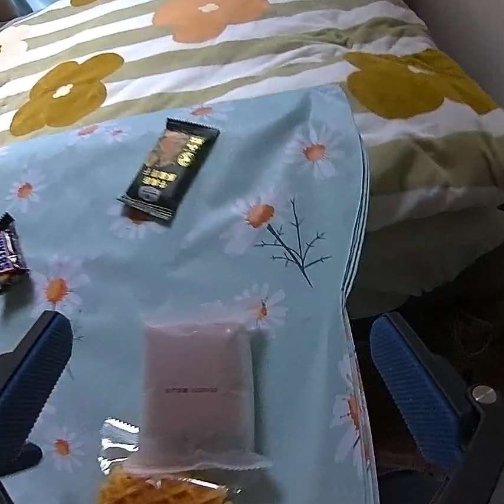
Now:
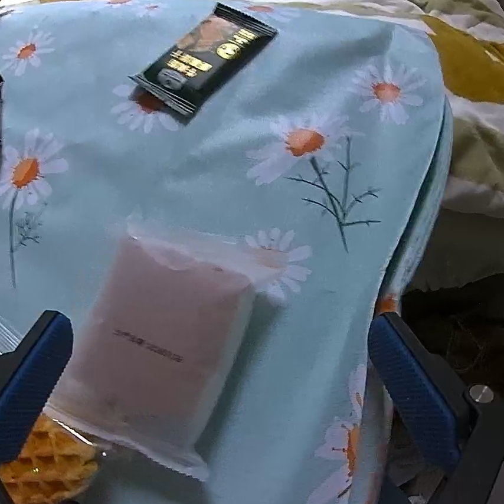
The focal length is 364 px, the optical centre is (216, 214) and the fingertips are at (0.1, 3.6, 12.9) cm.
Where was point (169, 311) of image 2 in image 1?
[194, 359]
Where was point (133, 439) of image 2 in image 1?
[209, 460]
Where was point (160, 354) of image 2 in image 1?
[201, 392]
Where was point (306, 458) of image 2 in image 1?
[325, 430]
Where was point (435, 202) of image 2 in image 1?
[361, 231]
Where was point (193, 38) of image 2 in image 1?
[156, 154]
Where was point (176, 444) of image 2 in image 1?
[237, 448]
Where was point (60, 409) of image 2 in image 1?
[152, 465]
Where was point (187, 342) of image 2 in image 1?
[217, 377]
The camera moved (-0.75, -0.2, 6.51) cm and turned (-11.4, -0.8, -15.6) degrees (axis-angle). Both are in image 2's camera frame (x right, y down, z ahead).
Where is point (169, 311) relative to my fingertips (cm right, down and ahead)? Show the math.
In image 1: (194, 359)
Lens distortion: too large to triangulate
Depth by eye ≈ 14.1 cm
Right of the camera ≈ -1.9 cm
Down from the camera ≈ 3.9 cm
From the fingertips = (right, down, depth) − fingertips = (-1.9, 3.9, 14.1) − (0.1, 3.6, 12.9) = (-2.0, 0.3, 1.2) cm
Between the fingers? maybe
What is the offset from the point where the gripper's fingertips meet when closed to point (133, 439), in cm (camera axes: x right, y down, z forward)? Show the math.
In image 1: (209, 460)
Lens distortion: too large to triangulate
Depth by eye ≈ 12.8 cm
Right of the camera ≈ -3.5 cm
Down from the camera ≈ 9.4 cm
From the fingertips = (right, down, depth) − fingertips = (-3.5, 9.4, 12.8) − (0.1, 3.6, 12.9) = (-3.6, 5.8, -0.1) cm
Between the fingers? no
